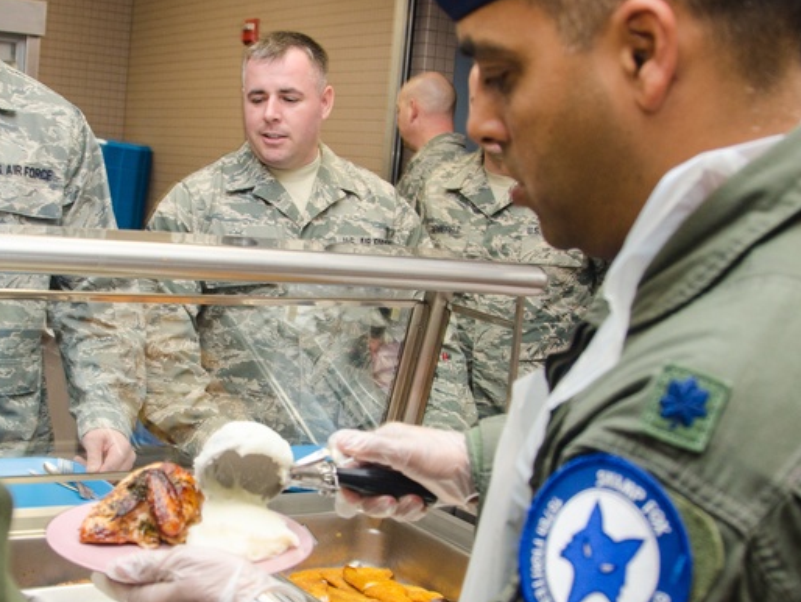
[INFO] viewer distance to the white latex glove seen at (187,591): 151 cm
